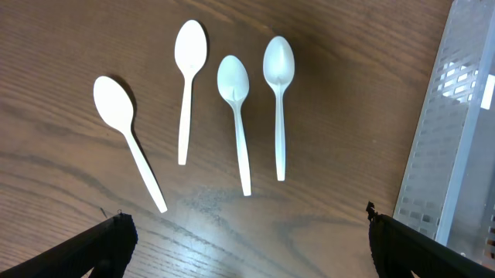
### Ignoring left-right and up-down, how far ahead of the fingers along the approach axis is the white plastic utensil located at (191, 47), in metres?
about 0.243 m

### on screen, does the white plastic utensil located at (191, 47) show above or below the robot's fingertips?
above

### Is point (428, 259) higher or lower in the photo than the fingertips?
lower

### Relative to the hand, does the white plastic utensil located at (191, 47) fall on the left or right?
left

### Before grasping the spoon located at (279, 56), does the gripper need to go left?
nope

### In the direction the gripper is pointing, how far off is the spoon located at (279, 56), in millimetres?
about 239 mm

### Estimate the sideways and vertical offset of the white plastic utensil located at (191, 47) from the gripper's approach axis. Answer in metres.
left by 0.069 m, up by 0.040 m

